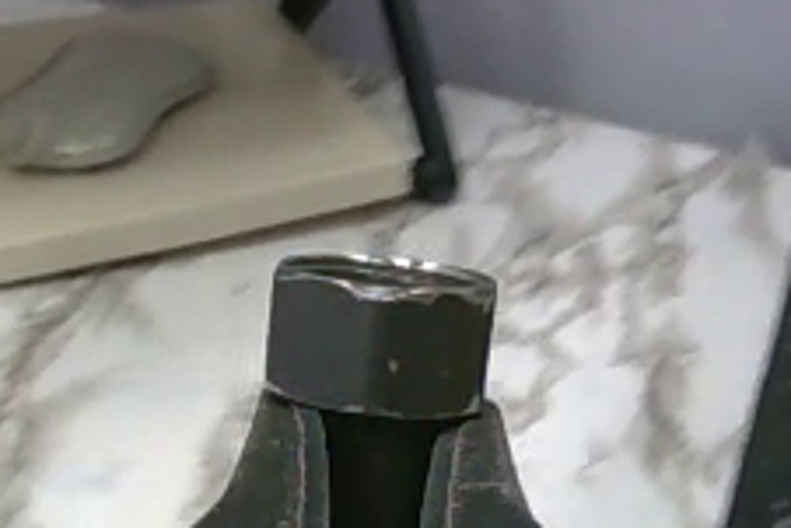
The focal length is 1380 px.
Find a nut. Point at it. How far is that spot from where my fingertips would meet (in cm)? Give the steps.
Where the fingertips would meet: at (398, 431), depth ≈ 14.9 cm
Nut: at (372, 337), depth ≈ 13.1 cm
Forward = object depth - fingertip depth = 13.1 - 14.9 = -1.8 cm
Right of the fingertips ≈ -0.2 cm
Down from the fingertips ≈ -1.1 cm
Straight-line distance = √(forward² + right² + down²) = √((-1.8)² + (-0.2)² + (-1.1)²) = 2.1 cm
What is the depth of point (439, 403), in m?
0.135
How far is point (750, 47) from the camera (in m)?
0.864
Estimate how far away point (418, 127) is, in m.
0.764
